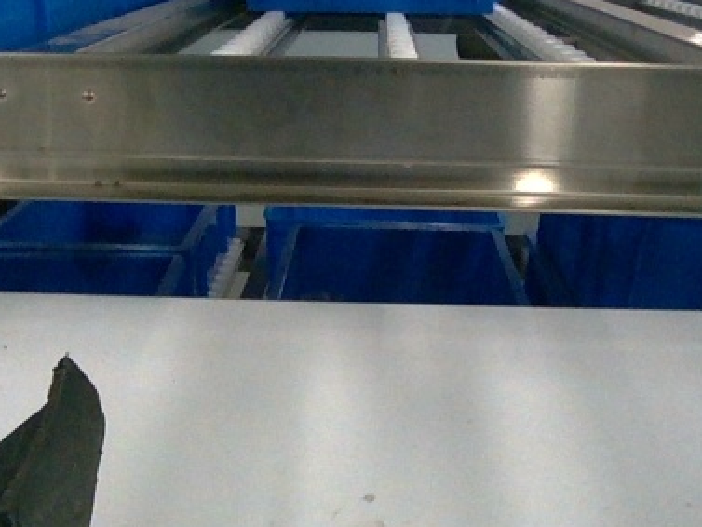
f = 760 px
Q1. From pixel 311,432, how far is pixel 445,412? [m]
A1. around 0.084 m

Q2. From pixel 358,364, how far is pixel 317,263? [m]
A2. around 0.690 m

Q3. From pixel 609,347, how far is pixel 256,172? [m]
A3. around 0.274 m

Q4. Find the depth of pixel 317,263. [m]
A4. around 1.191 m

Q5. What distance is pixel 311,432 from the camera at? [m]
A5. around 0.451 m

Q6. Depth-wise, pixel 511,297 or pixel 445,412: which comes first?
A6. pixel 445,412

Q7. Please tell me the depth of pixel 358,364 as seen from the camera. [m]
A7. around 0.507 m

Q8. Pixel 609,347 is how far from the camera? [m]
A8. around 0.530 m

